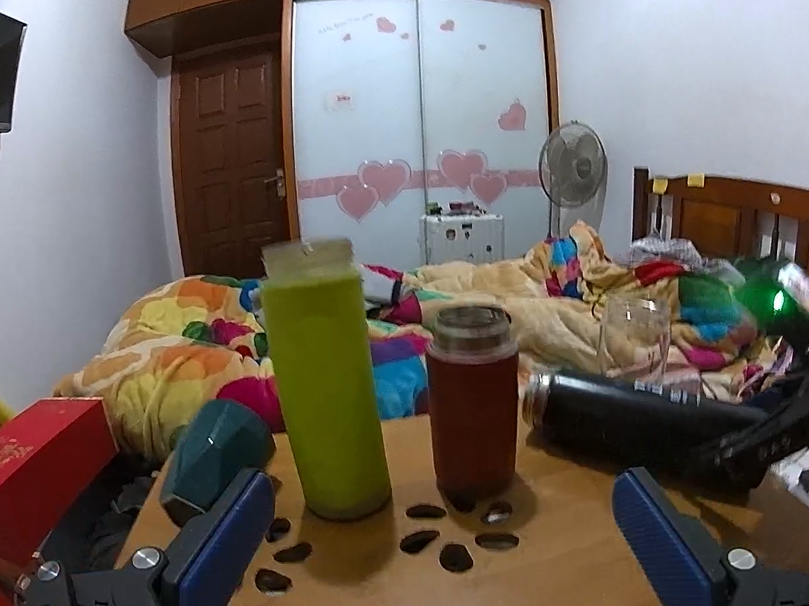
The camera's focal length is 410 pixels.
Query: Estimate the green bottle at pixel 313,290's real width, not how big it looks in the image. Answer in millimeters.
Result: 58mm.
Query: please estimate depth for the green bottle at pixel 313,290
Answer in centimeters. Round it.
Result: 21cm.
